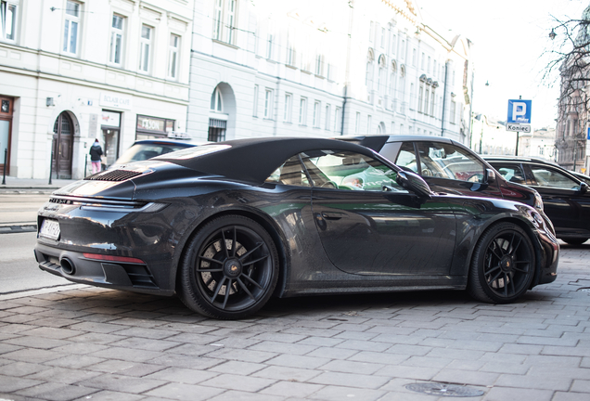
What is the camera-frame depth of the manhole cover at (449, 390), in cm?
338.5
